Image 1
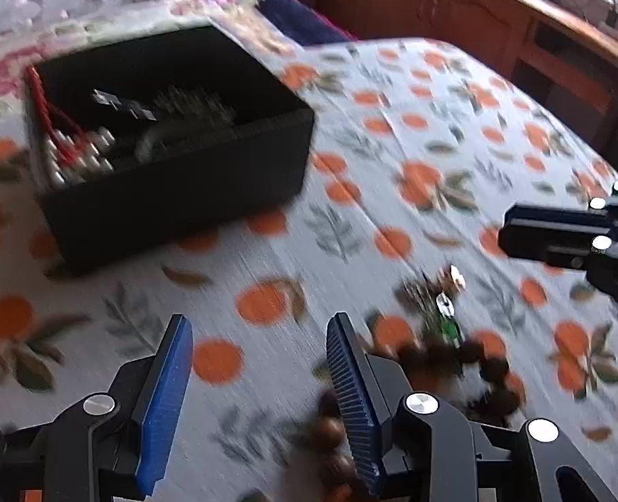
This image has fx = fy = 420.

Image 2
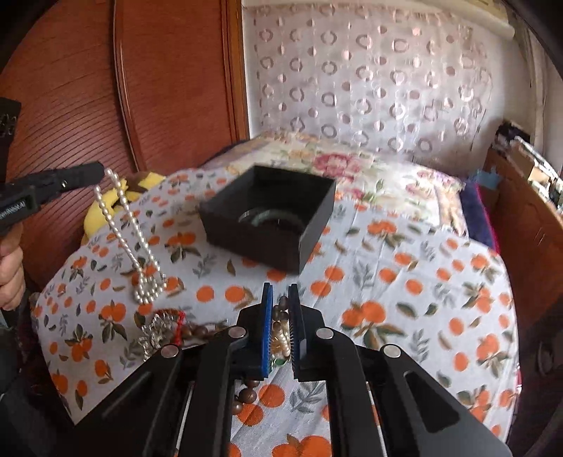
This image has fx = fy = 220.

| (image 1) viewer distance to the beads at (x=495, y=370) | 16.1 cm |
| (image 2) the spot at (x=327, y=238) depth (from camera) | 26.9 cm |
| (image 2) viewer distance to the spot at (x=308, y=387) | 14.3 cm |
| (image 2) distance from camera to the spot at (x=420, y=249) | 24.3 cm |
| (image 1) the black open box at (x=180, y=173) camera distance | 16.2 cm |
